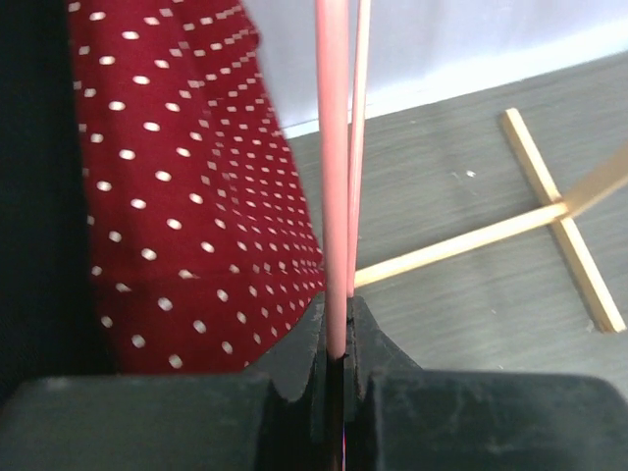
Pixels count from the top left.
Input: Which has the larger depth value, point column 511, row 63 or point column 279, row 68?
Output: point column 511, row 63
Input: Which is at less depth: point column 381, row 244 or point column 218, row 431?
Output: point column 218, row 431
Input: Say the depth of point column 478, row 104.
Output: 0.520 m
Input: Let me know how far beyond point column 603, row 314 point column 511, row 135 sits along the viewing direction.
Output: 0.075 m
